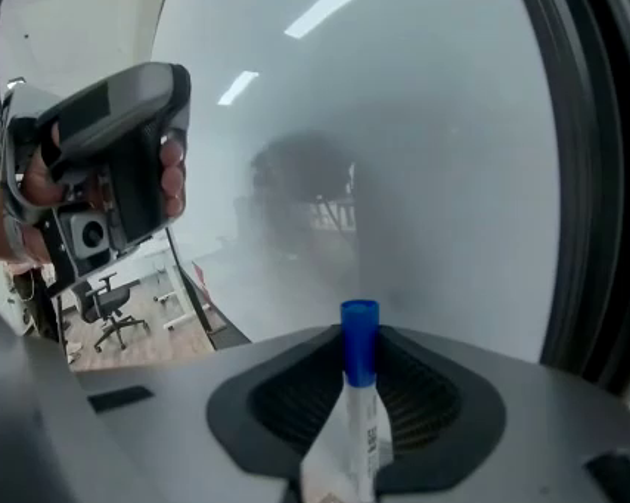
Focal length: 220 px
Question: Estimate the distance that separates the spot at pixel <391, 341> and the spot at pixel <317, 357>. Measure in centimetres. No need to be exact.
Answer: 3 centimetres.

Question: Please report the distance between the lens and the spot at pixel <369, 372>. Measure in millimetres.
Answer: 109 millimetres.

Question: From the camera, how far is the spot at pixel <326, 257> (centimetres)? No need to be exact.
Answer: 14 centimetres.

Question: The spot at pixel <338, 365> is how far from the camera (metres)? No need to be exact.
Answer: 0.11 metres.

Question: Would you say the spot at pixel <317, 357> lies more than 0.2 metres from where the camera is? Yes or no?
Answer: No.

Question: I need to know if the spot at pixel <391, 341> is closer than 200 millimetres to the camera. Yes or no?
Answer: Yes.

